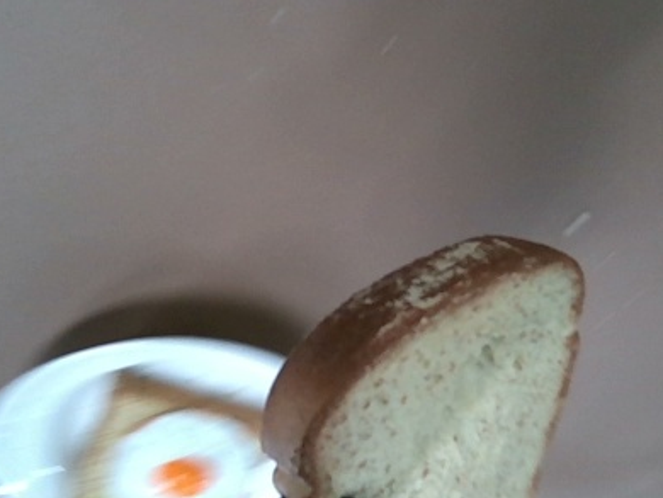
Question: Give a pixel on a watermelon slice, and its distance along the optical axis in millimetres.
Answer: not in the image

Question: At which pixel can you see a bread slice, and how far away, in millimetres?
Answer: (453, 400), 169 mm

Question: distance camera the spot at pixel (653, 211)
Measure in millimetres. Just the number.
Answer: 362

